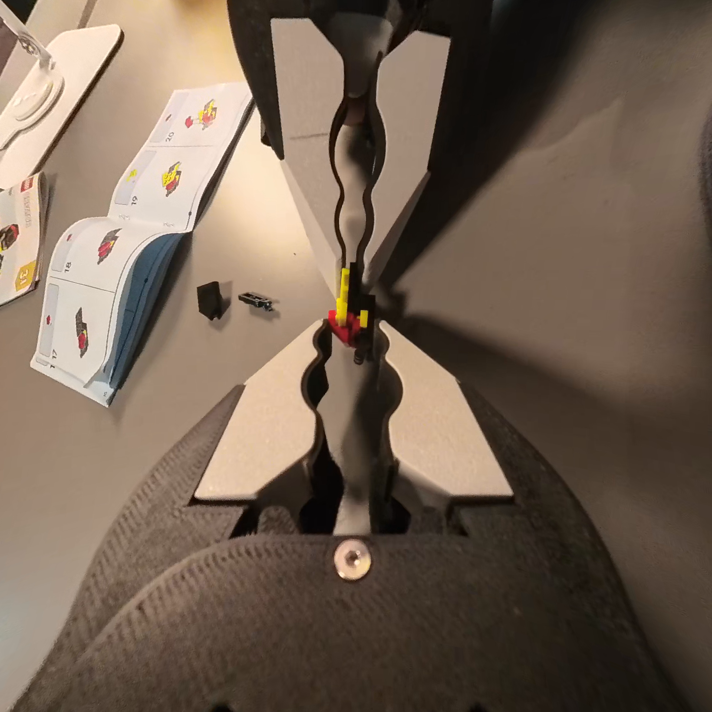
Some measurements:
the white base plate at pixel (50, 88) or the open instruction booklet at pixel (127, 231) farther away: The white base plate.
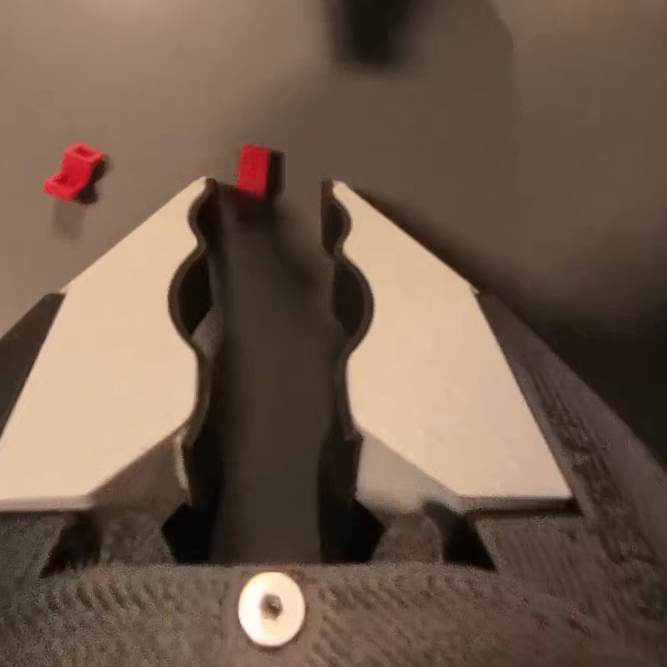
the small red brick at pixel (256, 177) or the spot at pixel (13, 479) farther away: The small red brick at pixel (256, 177).
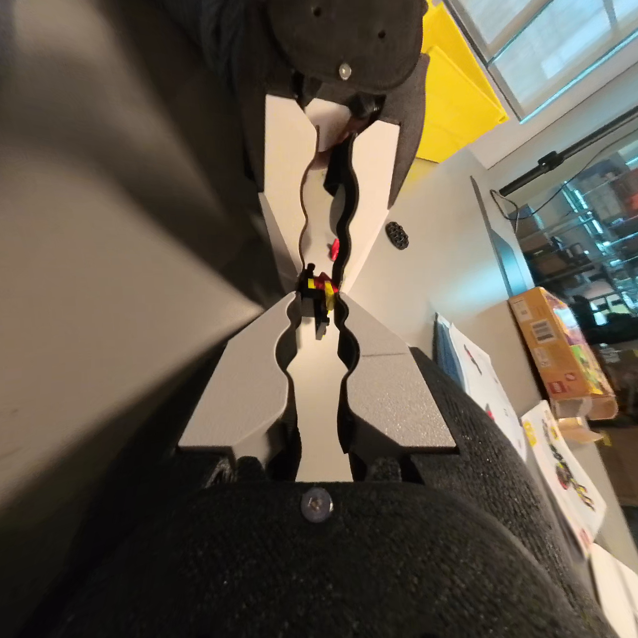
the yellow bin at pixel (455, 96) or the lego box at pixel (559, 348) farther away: The lego box.
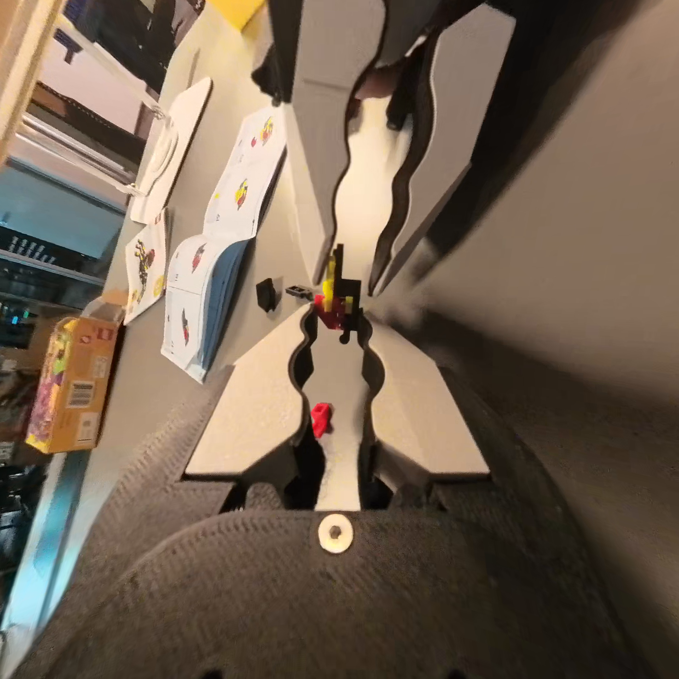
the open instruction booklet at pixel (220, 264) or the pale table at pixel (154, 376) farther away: The pale table.
